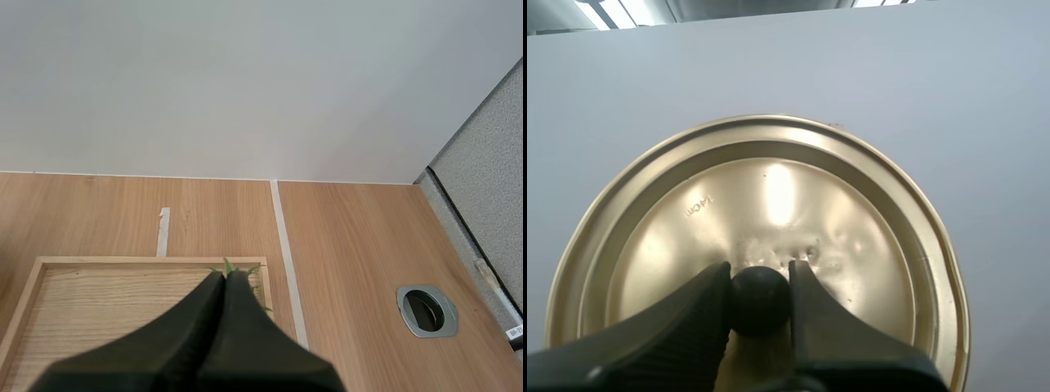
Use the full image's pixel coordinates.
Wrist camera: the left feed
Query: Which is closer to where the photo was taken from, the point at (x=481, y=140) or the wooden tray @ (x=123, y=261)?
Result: The wooden tray @ (x=123, y=261).
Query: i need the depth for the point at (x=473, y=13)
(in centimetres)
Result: 33.0 cm.
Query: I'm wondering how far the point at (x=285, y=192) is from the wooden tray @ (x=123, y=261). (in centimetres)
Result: 25.4 cm.
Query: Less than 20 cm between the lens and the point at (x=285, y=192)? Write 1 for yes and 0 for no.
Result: 0
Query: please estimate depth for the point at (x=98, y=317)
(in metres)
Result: 0.333 m.
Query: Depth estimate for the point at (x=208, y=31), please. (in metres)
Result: 0.313 m.
